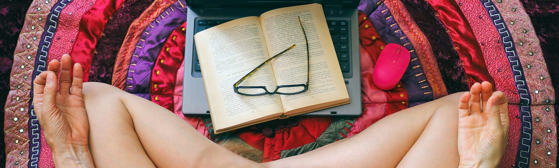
What's the z-distance of the eyeglasses from the camera?
(A) 83.6 cm (B) 40.5 cm (C) 19.6 cm
(A) 83.6 cm

How wide do my fingers need to spread to hold the pink computer mouse at <391, 66>?
(A) 1.7 cm (B) 3.8 cm (C) 5.8 cm (D) 2.5 cm
(C) 5.8 cm

Next: overall length of the pink computer mouse at <391, 66>.
(A) 1.4 cm (B) 5.1 cm (C) 9.6 cm (D) 2.7 cm
(C) 9.6 cm

Tell me the width of the open book in the real world.
(A) 8.3 cm (B) 14.7 cm (C) 26.1 cm
(C) 26.1 cm

